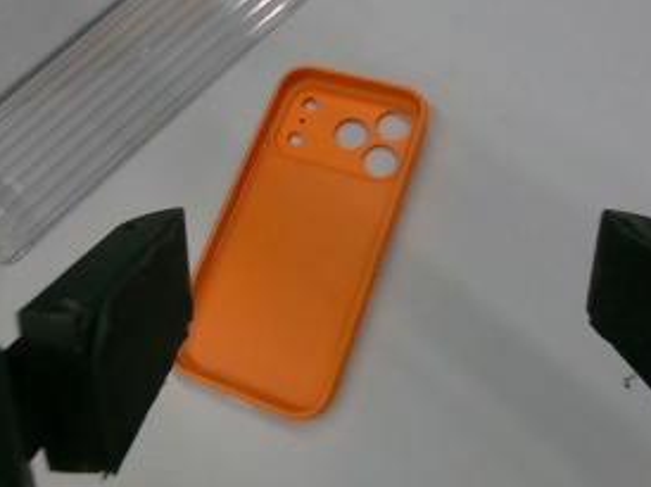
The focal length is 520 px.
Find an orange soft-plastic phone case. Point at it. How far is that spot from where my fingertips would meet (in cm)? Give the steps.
Where the fingertips would meet: at (384, 233), depth ≈ 11.2 cm
Orange soft-plastic phone case: at (298, 241), depth ≈ 23.4 cm
Forward = object depth - fingertip depth = 23.4 - 11.2 = 12.2 cm
Right of the fingertips ≈ -2.9 cm
Down from the fingertips ≈ 1.1 cm
Distance = sqrt(forward^2 + right^2 + down^2) = sqrt(12.2^2 + (-2.9)^2 + 1.1^2) = 12.6 cm
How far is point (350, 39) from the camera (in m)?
0.274
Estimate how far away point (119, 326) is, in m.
0.069
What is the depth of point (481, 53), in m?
0.260
